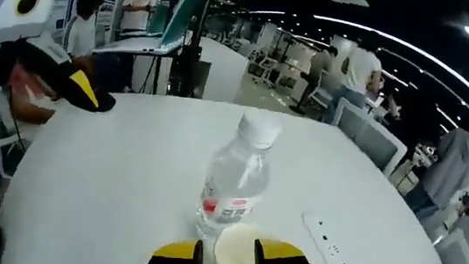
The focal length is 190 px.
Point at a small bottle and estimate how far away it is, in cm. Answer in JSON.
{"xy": [237, 179], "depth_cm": 17.5}
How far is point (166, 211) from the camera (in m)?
0.261
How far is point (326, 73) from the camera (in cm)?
233.3
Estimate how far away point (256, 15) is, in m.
4.065
